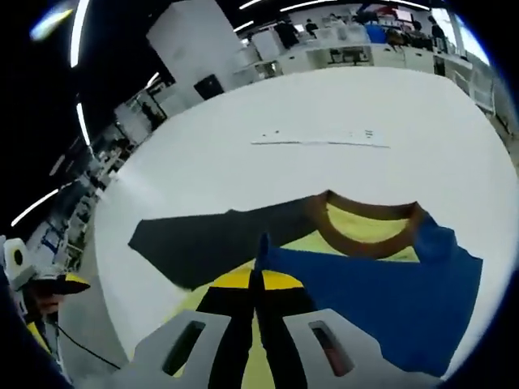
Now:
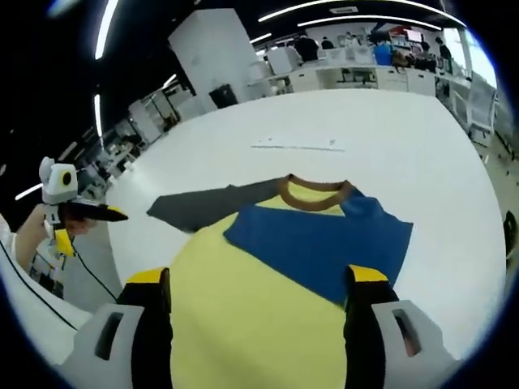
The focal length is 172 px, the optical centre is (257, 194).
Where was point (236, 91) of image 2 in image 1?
[221, 80]
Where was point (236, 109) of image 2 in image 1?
[225, 99]
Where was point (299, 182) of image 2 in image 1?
[344, 205]
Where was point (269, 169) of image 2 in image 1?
[289, 180]
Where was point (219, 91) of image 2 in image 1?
[204, 83]
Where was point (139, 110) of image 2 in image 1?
[124, 113]
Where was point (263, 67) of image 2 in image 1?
[249, 53]
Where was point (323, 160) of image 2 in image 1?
[368, 164]
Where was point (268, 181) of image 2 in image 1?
[291, 203]
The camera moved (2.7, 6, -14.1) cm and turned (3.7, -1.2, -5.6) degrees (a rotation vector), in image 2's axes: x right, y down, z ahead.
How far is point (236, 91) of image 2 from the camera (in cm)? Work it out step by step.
Same point in image 1: (221, 80)
Lens distortion: too large to triangulate
Depth by eye ~ 254.6 cm
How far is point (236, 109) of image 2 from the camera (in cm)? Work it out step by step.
Same point in image 1: (225, 99)
Lens distortion: too large to triangulate
Depth by eye ~ 105.3 cm
